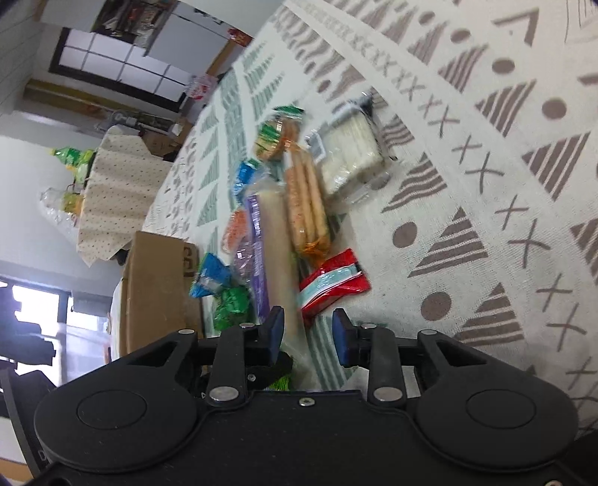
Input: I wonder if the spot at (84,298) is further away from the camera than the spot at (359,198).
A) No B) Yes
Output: B) Yes
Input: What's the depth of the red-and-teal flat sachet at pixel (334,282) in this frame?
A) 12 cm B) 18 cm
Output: B) 18 cm
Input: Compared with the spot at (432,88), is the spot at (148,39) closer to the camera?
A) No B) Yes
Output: A) No
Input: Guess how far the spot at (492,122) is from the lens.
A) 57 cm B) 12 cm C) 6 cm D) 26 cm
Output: B) 12 cm
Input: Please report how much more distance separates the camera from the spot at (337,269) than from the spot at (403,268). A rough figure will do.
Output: 3 cm
